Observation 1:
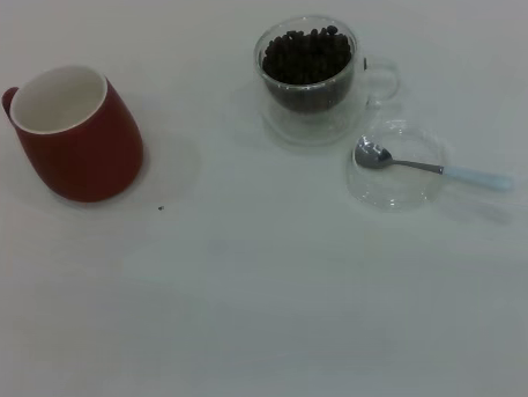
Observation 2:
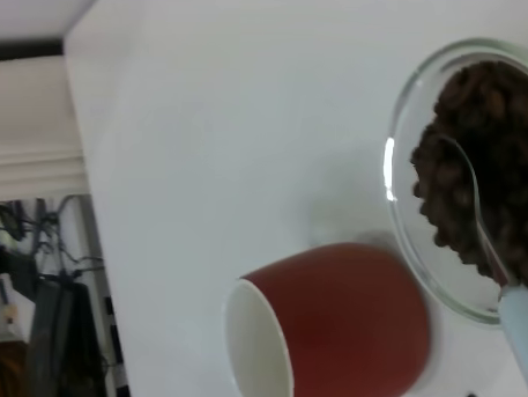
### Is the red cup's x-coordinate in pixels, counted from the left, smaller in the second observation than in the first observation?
no

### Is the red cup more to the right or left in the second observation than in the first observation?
right

